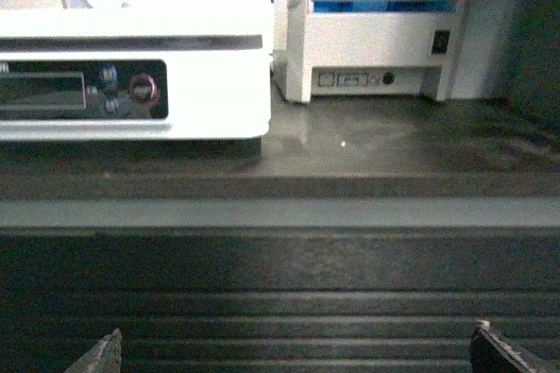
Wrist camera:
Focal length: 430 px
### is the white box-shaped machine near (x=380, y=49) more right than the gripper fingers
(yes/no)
yes

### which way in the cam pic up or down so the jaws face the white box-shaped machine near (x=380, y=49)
up

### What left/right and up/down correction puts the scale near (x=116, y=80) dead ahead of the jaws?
3.7 inches left and 1.1 inches up

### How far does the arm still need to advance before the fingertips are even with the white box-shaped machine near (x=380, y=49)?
approximately 15.3 inches

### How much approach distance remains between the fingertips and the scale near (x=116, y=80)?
approximately 8.0 inches

